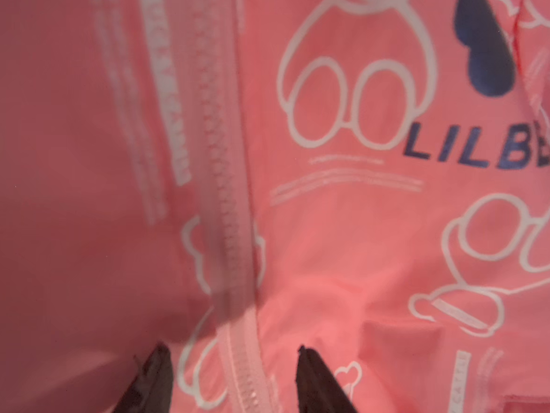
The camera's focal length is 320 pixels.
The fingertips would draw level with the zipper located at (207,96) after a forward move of 2 centimetres.
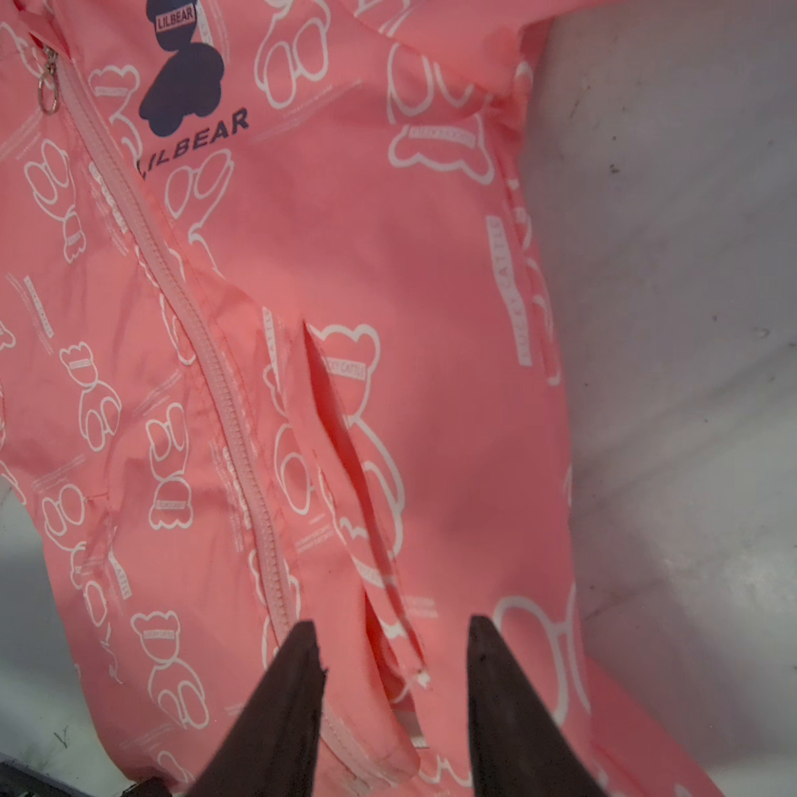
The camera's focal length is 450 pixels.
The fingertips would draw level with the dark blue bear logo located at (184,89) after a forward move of 16 centimetres.
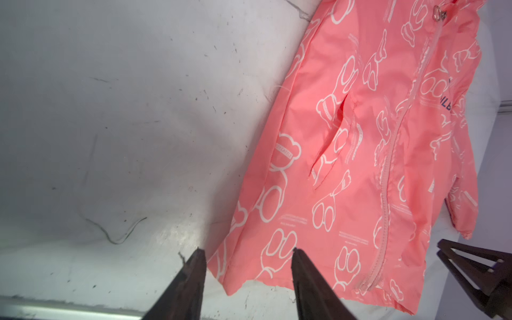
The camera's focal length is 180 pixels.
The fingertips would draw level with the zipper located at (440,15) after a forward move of 29 centimetres.
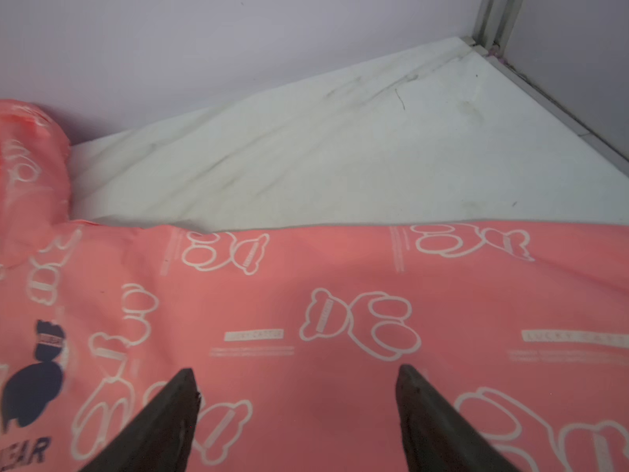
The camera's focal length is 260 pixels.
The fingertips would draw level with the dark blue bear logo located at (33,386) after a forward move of 5 centimetres.
